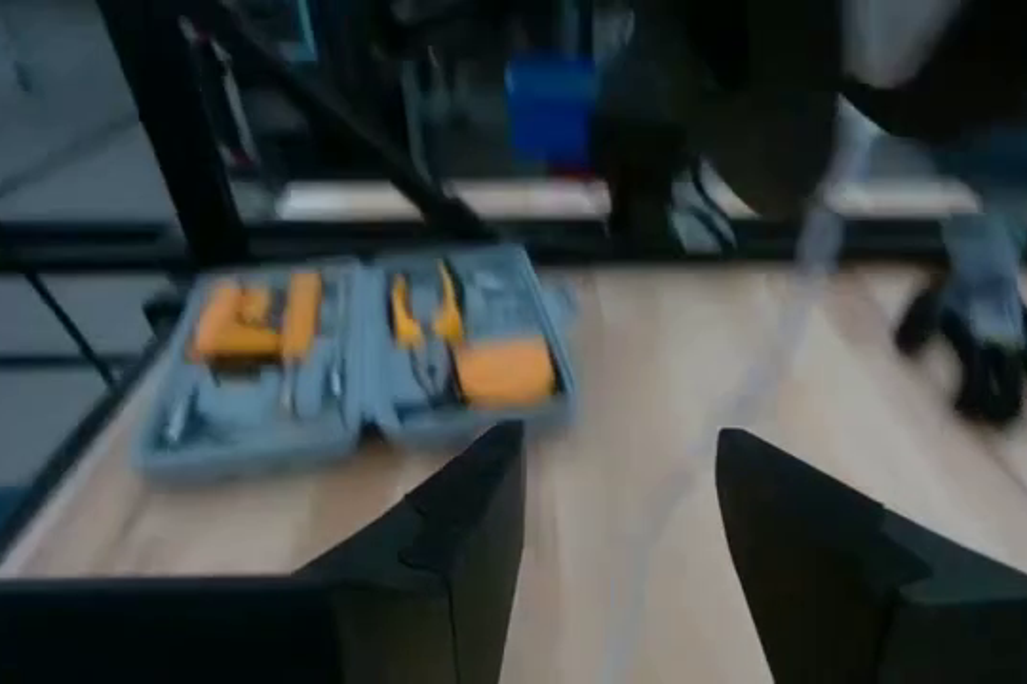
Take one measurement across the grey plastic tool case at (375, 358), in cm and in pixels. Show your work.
Real size ~ 24.7 cm
Opposite edges: (163, 381), (564, 338)
Size in pixels = sqrt((564 - 163)**2 + (381 - 338)**2) = 403 px
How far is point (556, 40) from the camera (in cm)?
287.7
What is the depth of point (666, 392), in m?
0.40
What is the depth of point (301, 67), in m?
0.44
